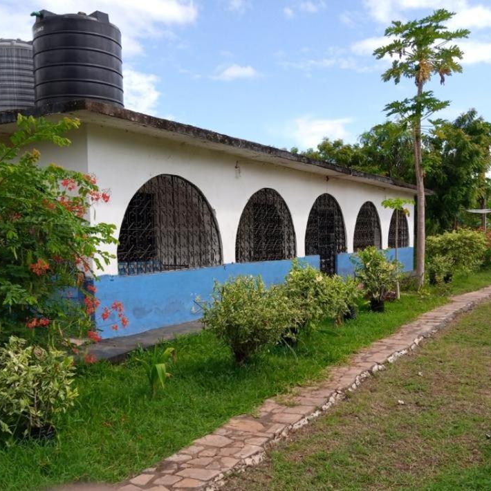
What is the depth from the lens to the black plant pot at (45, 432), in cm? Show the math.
Edge pixels: (29, 436), (56, 429)
Physical size across the line of sight ≈ 17.5 cm
Apparent size = √((56 - 29)² + (436 - 429)²) = 28 px
Focal length ≈ 550 px
Depth = focal length × physical size / apparent size = 550 × 17.5 / 28 = 343.8 cm
